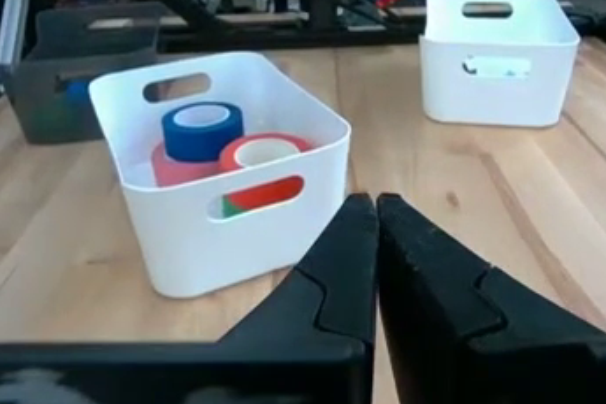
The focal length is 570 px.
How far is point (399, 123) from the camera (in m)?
0.537
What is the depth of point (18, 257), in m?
0.372
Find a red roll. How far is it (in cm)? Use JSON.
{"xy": [253, 150], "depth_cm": 38.8}
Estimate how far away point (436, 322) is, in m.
0.066
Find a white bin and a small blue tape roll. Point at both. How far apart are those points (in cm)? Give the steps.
White bin: pixel (206, 252), depth ≈ 31.9 cm
Small blue tape roll: pixel (202, 125), depth ≈ 41.2 cm
Difference across the image ≈ 7.5 cm
Depth difference = 41.2 − 31.9 = 9.3 cm
Distance = √(difference across the image² + depth difference²) = √(7.5² + 9.3²) = 11.9 cm
